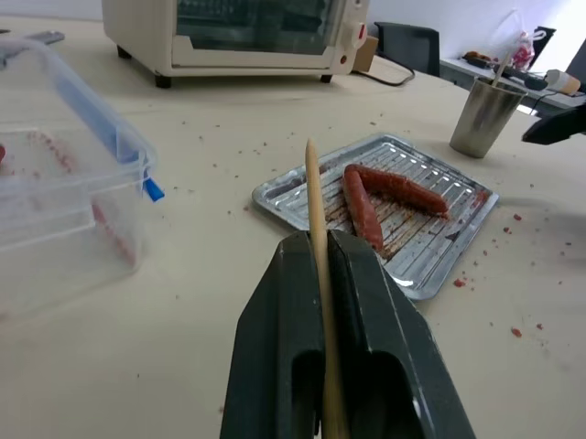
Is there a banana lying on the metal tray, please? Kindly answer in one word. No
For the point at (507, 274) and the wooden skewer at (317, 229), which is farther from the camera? The point at (507, 274).
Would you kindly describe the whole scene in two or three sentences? A black gripper is holding a thin wooden stick above a pale table scattered with small reddish bits. On the table are a metal tray with reddish-brown sausages, a clear plastic container, and a metal cup with a stick in it. A white appliance with a glass door stands at the back.
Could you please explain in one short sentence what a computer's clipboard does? It temporarily holds copied or cut content so it can be pasted elsewhere.
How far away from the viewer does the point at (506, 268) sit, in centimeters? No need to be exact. 26 cm.
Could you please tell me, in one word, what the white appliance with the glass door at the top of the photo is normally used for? Cooking
